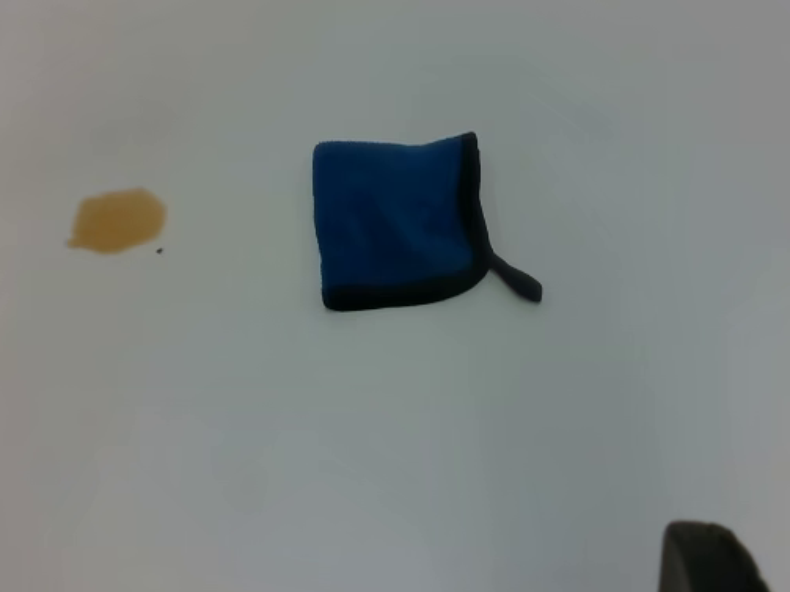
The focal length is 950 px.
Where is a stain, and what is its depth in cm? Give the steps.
Position in the image: (115, 222)
Edges: (74, 221), (165, 221)
Size in pixels = 165 − 74 = 91 px
Actual size ≈ 5.8 cm
Distance from the camera = focal length × actual size ÷ size in pixels = 950 × 5.8 ÷ 91 = 60.5 cm
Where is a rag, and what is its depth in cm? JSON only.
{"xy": [388, 222], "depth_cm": 58.3}
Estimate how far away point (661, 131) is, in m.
0.622
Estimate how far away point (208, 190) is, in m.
0.618
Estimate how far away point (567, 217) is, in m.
0.589
